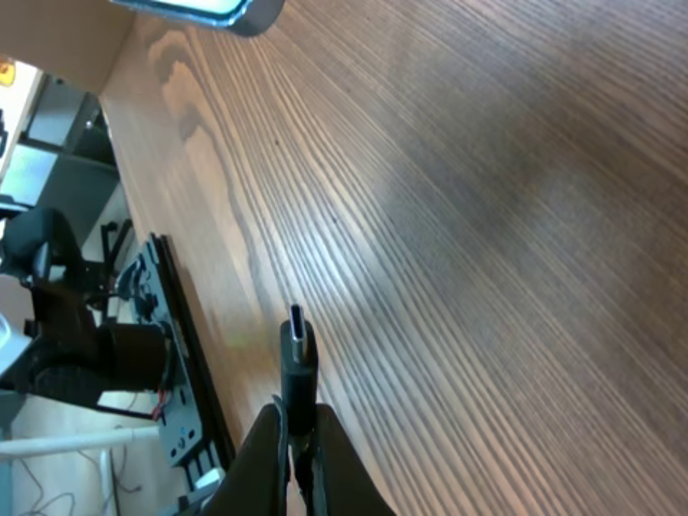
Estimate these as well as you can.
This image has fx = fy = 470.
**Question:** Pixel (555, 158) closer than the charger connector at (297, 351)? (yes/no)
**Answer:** No.

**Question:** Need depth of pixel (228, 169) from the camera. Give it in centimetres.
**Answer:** It's 45.4 cm away.

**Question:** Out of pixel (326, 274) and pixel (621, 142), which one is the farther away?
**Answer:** Pixel (326, 274) is further away.

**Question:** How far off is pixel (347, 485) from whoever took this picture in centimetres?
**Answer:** Somewhere near 6.2 cm.

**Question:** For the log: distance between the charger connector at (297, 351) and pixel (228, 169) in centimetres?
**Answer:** The distance is about 39.4 cm.

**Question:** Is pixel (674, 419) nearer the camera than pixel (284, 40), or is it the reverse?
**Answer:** That would be pixel (674, 419).

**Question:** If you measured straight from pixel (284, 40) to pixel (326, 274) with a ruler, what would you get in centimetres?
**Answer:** Just about 22.9 cm.

